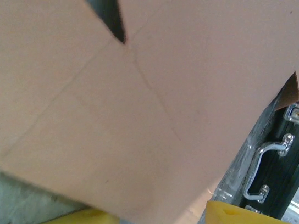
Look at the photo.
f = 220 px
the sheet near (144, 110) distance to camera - 0.080m
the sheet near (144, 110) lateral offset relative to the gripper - left 0.006m
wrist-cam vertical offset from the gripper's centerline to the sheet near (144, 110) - up 0.044m
